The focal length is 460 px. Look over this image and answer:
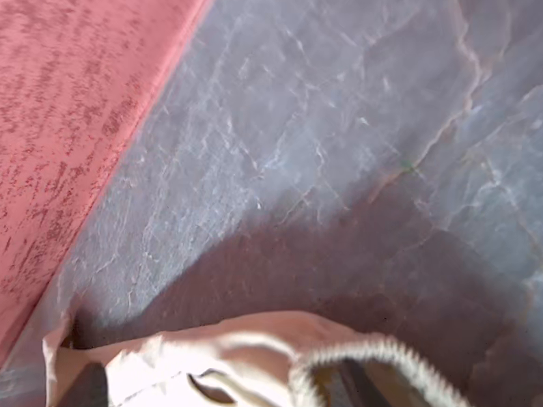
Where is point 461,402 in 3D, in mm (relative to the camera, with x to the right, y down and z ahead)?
(70, 69, 200)

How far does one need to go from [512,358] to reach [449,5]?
0.138 meters

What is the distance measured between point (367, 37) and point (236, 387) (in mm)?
183

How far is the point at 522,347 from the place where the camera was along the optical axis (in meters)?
0.199

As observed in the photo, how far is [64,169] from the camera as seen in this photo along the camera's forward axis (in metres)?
0.460

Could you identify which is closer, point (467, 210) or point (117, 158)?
point (467, 210)

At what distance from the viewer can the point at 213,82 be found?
33.3 centimetres

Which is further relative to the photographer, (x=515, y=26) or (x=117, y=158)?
(x=117, y=158)

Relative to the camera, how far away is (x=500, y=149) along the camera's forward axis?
7.77 inches

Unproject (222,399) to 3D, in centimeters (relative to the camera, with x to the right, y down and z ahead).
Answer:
(-3.0, 10.2, 28.0)

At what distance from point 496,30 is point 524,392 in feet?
0.434

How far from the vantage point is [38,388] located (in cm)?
65.4

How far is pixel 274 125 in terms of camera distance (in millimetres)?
289

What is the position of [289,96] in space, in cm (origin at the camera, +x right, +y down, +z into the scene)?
(1.0, -6.2, 27.8)

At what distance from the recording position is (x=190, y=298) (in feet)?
1.199

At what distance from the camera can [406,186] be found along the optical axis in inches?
8.98

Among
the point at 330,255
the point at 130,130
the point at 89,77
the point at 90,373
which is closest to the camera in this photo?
the point at 90,373

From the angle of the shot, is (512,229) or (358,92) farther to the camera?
(358,92)

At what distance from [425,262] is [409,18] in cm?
10.7

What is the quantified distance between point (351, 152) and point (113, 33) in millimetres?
218

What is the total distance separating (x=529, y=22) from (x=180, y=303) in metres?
0.293

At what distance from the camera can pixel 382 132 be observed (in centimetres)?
23.4

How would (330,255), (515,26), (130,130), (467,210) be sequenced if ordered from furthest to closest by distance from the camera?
(130,130) → (330,255) → (467,210) → (515,26)
